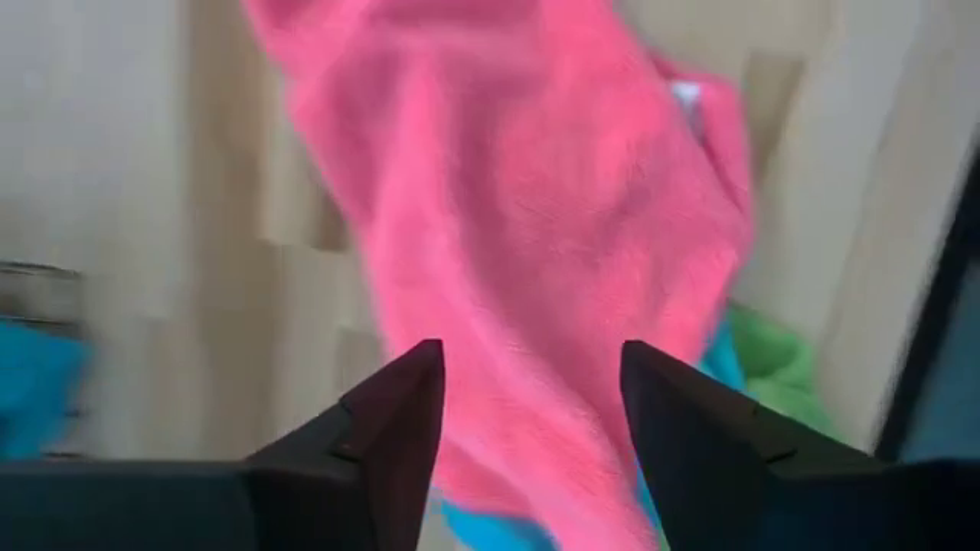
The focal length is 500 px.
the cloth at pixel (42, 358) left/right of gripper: left
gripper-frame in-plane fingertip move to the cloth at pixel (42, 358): left by 23 centimeters and down by 6 centimeters
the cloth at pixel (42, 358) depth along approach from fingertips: 11 centimeters
